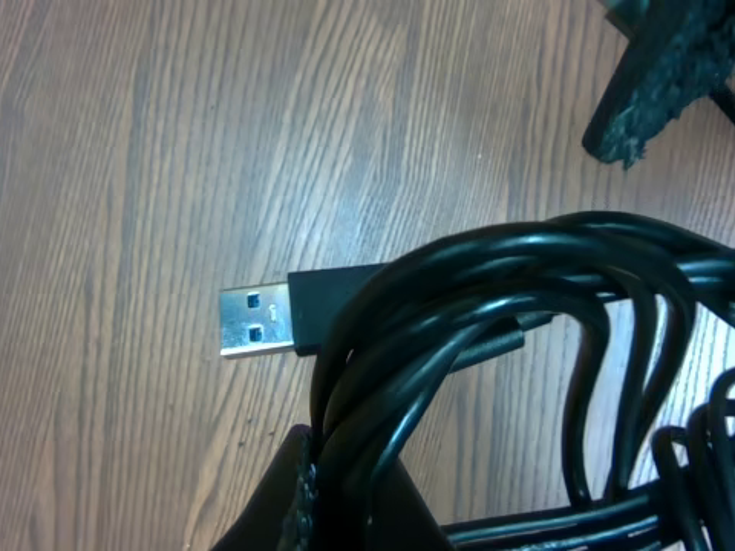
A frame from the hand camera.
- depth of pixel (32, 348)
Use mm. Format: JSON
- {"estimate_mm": 362}
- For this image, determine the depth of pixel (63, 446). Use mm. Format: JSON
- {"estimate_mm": 359}
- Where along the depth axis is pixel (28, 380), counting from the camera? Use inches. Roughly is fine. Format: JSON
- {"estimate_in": 14}
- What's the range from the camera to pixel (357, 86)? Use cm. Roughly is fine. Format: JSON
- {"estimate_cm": 35}
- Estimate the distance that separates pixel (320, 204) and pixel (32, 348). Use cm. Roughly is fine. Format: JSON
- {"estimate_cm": 24}
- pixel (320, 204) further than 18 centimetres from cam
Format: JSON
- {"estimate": true}
